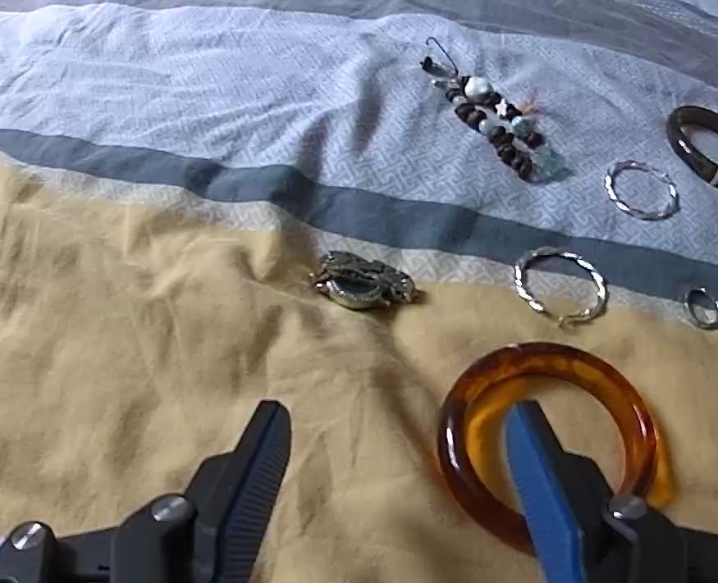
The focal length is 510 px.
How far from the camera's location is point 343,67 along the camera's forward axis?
0.918ft

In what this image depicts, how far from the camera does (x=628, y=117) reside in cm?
25.7

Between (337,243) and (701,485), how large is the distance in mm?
173

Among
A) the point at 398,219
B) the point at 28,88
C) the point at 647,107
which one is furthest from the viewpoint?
the point at 28,88

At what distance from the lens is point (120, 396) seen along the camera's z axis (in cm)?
17.0

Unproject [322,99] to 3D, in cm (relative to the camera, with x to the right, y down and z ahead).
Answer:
(-2.1, -10.5, 26.3)

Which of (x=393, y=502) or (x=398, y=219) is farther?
(x=398, y=219)

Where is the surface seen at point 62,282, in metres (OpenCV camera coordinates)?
(-0.132, -0.003, 0.196)

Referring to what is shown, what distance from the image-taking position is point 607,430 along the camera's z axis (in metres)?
0.156

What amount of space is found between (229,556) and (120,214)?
0.620ft

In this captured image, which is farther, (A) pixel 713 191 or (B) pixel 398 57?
(B) pixel 398 57

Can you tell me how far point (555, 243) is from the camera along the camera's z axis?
0.681ft

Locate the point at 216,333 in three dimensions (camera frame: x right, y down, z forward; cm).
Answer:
(-5.3, 1.5, 18.1)

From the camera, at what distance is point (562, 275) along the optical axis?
198 millimetres

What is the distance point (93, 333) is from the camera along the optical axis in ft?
0.601

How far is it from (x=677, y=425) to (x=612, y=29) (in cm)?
32.7

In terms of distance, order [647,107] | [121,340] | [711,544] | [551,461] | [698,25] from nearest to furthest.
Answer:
[711,544]
[551,461]
[121,340]
[647,107]
[698,25]

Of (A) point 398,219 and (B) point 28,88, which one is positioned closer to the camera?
(A) point 398,219

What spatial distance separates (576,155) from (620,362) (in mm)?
120

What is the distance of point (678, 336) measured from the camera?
0.577 feet

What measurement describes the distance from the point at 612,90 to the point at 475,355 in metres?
0.216

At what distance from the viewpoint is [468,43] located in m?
0.291

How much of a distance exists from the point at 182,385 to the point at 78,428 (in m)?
0.046
